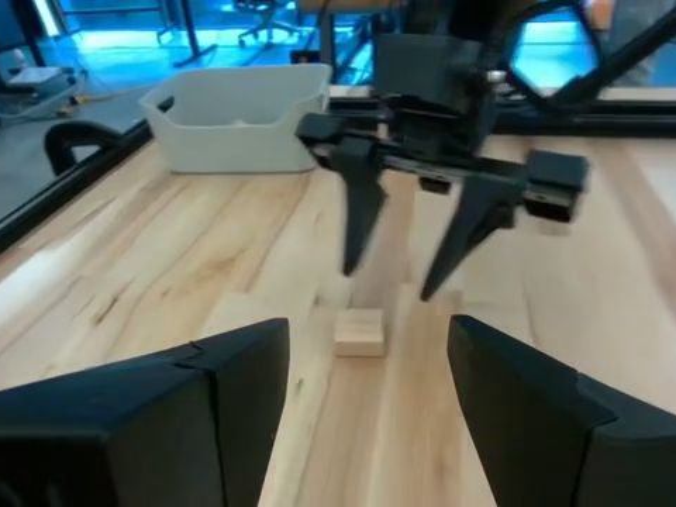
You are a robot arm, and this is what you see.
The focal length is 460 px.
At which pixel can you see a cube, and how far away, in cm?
[361, 331], 28.9 cm

